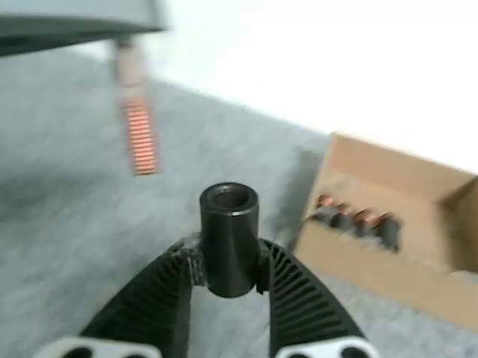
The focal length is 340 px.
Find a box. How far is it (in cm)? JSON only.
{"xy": [373, 265], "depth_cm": 23.5}
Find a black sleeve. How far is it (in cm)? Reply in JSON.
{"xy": [229, 232], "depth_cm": 10.4}
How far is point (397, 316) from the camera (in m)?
0.231
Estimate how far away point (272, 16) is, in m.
0.423
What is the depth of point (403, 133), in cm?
42.6
